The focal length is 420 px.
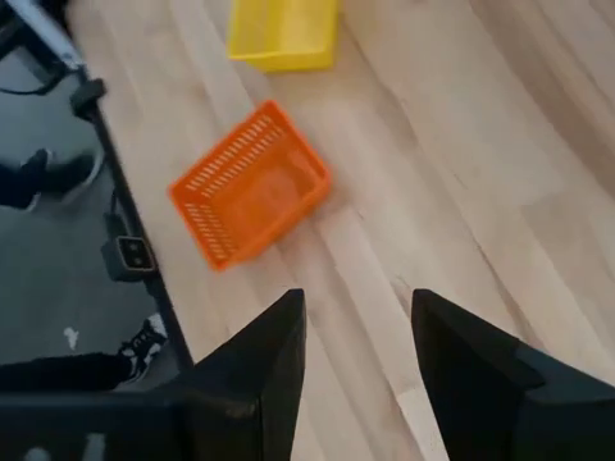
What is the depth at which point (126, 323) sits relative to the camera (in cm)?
159.7

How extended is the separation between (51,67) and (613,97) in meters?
0.728

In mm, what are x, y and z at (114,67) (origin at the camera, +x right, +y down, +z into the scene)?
(-266, -226, 586)

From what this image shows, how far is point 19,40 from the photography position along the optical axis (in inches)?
25.88

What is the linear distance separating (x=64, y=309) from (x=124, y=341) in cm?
35.2

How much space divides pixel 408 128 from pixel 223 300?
276mm

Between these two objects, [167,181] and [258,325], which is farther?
[167,181]

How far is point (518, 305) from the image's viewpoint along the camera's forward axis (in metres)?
0.371

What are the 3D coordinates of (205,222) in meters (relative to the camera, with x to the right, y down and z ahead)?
(-0.111, -0.009, 0.462)

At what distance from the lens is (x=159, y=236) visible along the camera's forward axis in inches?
20.55

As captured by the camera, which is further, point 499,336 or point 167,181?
point 167,181

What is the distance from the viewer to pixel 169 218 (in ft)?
1.705

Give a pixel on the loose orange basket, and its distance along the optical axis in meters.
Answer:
[249,186], 0.483 meters

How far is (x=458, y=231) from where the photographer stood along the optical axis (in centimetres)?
39.7

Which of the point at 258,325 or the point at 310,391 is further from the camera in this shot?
the point at 310,391

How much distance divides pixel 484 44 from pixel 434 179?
0.147 meters

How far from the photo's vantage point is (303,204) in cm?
40.8

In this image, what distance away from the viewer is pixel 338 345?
0.424 meters
